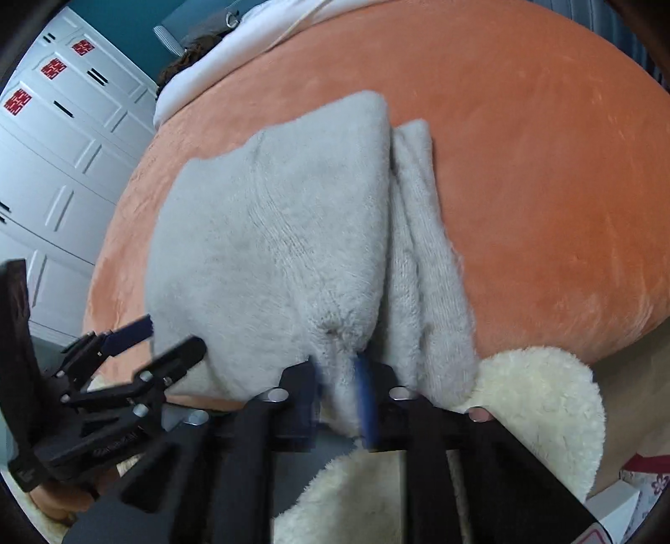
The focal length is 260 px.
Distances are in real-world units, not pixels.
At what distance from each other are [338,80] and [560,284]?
1.258 ft

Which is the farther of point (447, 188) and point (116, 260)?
point (116, 260)

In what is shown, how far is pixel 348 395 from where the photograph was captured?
10.8 cm

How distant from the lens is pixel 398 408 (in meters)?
0.075

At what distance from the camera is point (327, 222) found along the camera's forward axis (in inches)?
5.25

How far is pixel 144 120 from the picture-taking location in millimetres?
1282

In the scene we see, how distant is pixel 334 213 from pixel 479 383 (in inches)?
4.77

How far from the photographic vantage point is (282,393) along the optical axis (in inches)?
3.21

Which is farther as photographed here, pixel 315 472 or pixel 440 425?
pixel 315 472

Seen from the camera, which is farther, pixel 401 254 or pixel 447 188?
pixel 447 188

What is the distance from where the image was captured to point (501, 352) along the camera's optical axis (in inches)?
4.92

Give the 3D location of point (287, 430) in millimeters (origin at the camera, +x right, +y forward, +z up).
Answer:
(-15, 68, -45)

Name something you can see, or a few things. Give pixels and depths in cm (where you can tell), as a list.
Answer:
- cream fleece (535, 397)
- garment (272, 234): 14.6 cm

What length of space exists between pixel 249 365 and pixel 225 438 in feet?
0.268

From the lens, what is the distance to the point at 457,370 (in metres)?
0.119

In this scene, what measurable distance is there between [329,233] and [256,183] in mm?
78

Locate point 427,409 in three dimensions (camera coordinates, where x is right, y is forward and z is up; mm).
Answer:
(29, 71, -41)

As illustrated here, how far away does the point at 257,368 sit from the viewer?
141mm
